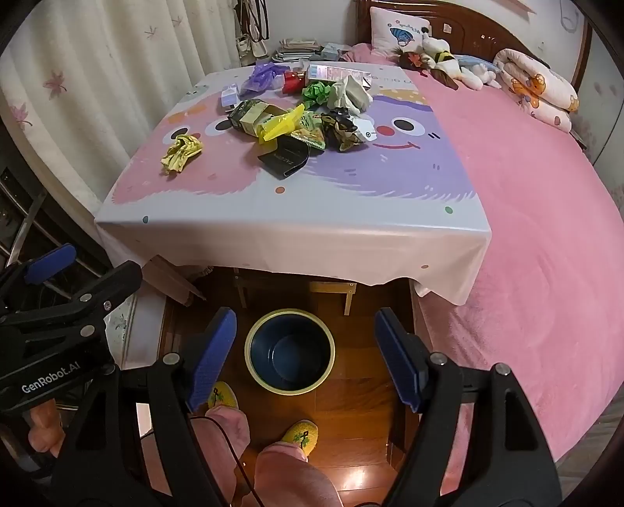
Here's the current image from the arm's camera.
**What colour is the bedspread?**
The bedspread is pink.

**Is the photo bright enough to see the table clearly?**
Yes, it's well lit.

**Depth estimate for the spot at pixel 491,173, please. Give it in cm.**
About 51 centimetres

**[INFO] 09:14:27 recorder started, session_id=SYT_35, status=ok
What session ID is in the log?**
SYT_35

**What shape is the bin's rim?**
Round

